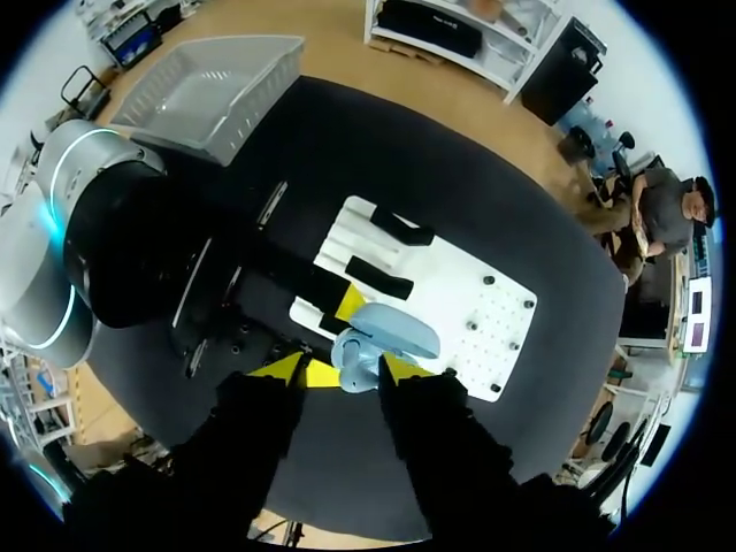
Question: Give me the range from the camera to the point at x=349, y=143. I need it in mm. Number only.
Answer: 295

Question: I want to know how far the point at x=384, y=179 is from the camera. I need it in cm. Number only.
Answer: 28.9

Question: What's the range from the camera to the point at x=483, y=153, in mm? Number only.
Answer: 305

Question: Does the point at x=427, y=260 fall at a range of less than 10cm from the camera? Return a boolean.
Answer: false

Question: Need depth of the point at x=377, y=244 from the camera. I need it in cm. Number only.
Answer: 27.2

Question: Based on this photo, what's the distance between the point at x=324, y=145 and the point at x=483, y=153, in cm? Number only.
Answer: 23.8

